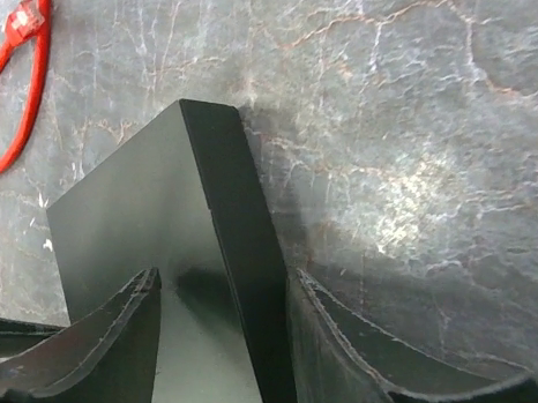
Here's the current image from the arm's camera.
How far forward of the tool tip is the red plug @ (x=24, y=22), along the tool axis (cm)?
15.7 centimetres.
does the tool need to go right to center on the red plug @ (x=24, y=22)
No.
